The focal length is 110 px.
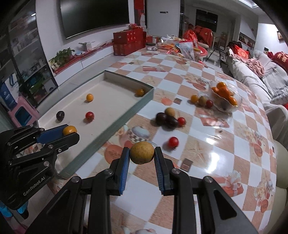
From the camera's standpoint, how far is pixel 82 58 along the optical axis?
1475mm

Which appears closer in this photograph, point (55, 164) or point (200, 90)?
point (55, 164)

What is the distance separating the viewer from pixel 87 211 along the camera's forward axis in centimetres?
12.5

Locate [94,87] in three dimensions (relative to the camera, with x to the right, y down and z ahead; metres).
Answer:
(-0.159, -0.121, 0.341)

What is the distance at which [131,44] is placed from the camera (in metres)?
1.956

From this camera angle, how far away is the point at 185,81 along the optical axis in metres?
0.359

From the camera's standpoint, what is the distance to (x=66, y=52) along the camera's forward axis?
1.260m

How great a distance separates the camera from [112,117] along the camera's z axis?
255mm

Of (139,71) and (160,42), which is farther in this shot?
(160,42)

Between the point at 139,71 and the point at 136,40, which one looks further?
the point at 136,40

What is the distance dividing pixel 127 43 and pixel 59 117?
2.271 m

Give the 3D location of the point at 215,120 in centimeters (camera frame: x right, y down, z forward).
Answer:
(20.0, -0.7, 24.8)

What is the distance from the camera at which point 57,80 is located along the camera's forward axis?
127.2 cm

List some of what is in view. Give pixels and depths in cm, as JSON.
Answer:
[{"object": "checkered orange-and-white tablecloth", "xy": [207, 162], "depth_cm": 18.4}, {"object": "lone red cherry tomato", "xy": [173, 141], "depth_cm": 19.9}]

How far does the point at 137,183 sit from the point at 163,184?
0.119 m

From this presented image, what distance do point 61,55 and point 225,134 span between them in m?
2.171

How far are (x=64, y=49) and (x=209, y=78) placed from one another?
2.093 m

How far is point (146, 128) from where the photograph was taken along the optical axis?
240 mm
